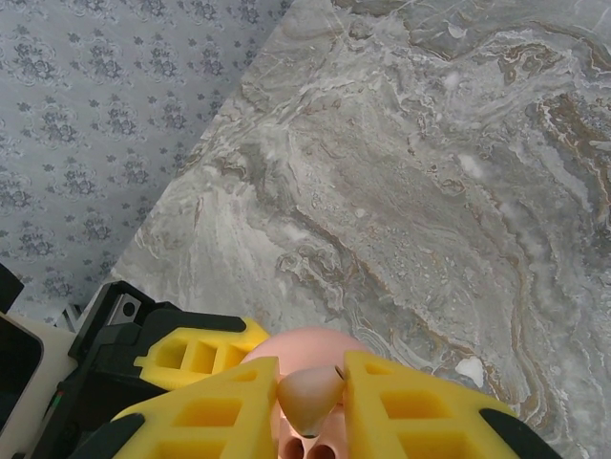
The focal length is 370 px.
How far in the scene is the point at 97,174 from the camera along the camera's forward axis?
0.599 m

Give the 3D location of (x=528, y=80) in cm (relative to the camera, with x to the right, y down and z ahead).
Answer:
(20.8, -13.9, 34.8)

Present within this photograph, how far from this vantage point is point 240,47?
0.677m

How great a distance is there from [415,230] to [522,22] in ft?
0.803

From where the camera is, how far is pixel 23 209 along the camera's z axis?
1.802 ft

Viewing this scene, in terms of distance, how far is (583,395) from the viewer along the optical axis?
24.0cm

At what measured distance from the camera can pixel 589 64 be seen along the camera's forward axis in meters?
0.323

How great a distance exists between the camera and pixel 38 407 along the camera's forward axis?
0.160 meters

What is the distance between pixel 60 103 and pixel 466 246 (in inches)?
22.43

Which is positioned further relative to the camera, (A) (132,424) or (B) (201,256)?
(B) (201,256)

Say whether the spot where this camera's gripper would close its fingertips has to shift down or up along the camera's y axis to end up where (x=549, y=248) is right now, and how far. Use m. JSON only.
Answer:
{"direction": "up", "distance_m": 0.021}

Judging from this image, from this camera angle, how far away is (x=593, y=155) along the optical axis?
0.293 meters

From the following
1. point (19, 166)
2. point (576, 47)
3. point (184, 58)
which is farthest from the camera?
point (184, 58)

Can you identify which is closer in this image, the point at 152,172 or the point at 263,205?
the point at 263,205

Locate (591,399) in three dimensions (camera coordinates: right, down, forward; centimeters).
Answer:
(18.2, 10.9, 23.7)

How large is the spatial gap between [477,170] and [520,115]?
0.211ft

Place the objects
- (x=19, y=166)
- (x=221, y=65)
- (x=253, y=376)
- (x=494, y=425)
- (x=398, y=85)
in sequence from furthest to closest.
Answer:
1. (x=221, y=65)
2. (x=19, y=166)
3. (x=398, y=85)
4. (x=253, y=376)
5. (x=494, y=425)

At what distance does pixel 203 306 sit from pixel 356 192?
233 millimetres

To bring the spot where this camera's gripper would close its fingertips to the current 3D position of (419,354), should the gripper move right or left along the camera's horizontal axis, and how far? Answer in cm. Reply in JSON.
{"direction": "right", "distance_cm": 9.1}

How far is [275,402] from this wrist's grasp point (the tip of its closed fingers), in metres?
0.014

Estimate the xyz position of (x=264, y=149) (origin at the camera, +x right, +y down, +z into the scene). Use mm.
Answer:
(-59, -110, 521)

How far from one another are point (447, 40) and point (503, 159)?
17.7 cm

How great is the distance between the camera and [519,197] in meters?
0.311

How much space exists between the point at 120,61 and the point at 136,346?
1.776ft

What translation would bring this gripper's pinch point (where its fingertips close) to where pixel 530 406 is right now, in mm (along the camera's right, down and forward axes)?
(151, 86, 158)

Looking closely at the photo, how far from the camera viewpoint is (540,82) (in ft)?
1.119
